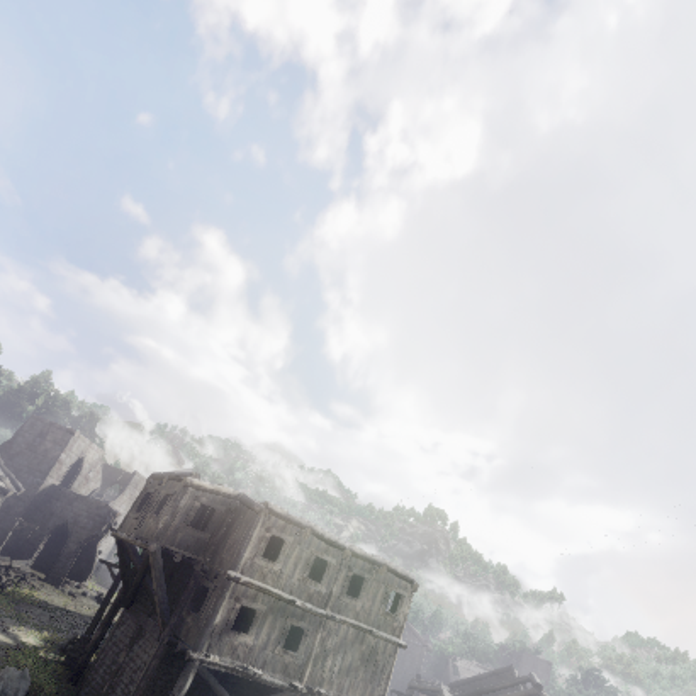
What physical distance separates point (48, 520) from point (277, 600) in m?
32.2

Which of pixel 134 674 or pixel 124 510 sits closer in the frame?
pixel 134 674

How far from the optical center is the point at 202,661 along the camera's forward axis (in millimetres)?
18006

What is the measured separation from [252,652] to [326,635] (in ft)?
11.0

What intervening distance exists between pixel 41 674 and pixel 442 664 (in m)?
51.2

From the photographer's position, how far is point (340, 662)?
2113 centimetres

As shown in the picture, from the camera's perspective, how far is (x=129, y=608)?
23184 millimetres

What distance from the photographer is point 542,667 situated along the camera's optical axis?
69.9 m

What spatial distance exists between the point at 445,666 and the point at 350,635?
42626 mm

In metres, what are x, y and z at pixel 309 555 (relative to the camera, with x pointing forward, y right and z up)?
(21.54, -1.50, -8.68)

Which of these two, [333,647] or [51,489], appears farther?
[51,489]

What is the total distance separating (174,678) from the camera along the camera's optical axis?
19.4m

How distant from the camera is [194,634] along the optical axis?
738 inches

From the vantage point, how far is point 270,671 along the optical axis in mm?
19440

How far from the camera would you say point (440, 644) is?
60.5 metres

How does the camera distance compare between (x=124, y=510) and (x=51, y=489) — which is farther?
(x=124, y=510)

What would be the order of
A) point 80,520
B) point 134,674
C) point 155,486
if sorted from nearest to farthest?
point 134,674, point 155,486, point 80,520

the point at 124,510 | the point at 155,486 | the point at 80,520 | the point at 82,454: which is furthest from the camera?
the point at 124,510

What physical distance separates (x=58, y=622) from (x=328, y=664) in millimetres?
21469

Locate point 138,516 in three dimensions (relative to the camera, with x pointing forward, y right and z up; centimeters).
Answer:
(2313, -884, -741)

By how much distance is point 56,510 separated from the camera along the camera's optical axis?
44.5m

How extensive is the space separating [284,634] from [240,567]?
3.32 metres

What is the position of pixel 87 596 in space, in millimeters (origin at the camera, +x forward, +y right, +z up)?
(41627, -20047, -19629)
